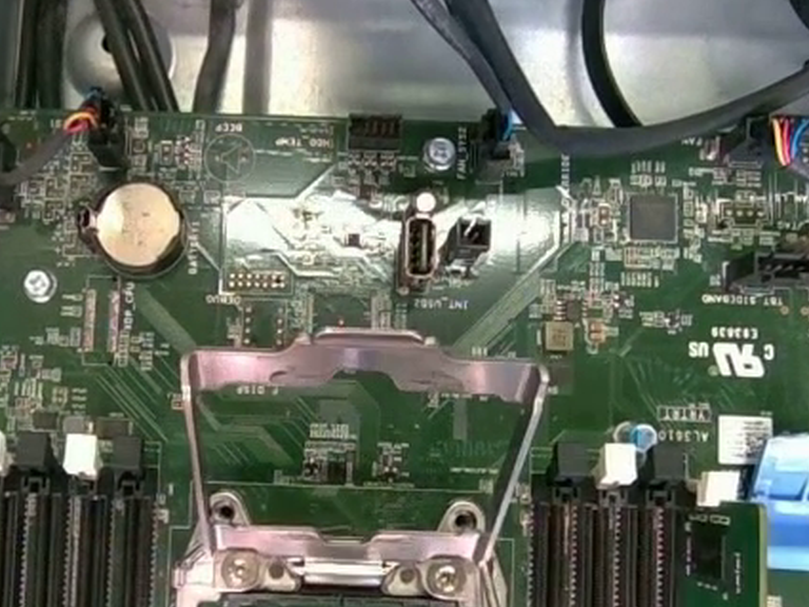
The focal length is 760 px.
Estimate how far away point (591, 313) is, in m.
0.18
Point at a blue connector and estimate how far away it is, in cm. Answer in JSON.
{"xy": [794, 467], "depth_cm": 17.0}
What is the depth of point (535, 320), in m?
0.18
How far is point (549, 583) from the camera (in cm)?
17.2
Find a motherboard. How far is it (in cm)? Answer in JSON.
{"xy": [360, 400], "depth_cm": 17.8}
